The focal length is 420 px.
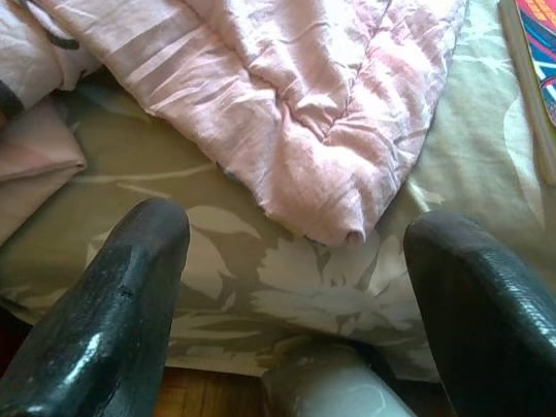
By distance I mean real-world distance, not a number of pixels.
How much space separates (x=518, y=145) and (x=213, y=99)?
0.17 meters

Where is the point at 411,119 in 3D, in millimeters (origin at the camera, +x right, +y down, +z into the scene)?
(72, -49, 229)

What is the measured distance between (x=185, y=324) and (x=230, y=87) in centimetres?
17.2

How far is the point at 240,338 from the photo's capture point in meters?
0.32

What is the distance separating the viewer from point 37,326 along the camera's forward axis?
0.06 metres

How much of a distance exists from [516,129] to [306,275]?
147 mm

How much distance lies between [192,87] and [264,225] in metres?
0.08

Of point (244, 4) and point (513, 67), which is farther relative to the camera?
point (513, 67)

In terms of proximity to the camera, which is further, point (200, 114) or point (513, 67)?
point (513, 67)

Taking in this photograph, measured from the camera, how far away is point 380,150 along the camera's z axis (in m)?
0.21

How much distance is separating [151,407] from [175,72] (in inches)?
7.03

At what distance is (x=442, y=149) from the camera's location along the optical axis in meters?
0.24

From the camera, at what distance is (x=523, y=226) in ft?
0.75

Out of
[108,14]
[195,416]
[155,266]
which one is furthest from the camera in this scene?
[195,416]

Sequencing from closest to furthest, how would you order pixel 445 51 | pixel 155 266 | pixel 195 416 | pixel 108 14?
pixel 155 266
pixel 108 14
pixel 445 51
pixel 195 416

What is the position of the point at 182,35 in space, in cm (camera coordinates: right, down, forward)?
(-5.1, -9.1, 21.7)

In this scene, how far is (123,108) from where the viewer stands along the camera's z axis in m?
0.23

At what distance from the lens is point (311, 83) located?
0.23 m

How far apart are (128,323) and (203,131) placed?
0.531 feet

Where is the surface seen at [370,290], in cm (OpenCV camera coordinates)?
(5.2, 4.6, 23.7)

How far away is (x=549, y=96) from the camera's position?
0.784 feet

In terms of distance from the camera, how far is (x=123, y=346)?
0.190ft
